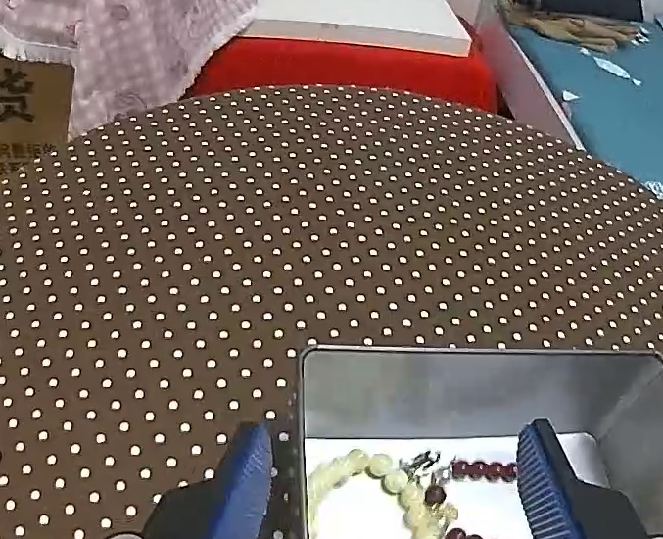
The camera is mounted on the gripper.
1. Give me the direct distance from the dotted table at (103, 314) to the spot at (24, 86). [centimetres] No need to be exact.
78 cm
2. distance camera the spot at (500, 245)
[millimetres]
350 mm
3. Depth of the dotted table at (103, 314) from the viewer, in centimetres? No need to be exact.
28 cm
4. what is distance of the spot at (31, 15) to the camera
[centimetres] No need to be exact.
72 cm
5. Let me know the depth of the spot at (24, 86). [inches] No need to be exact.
34 in
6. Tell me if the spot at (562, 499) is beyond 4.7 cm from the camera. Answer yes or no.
yes
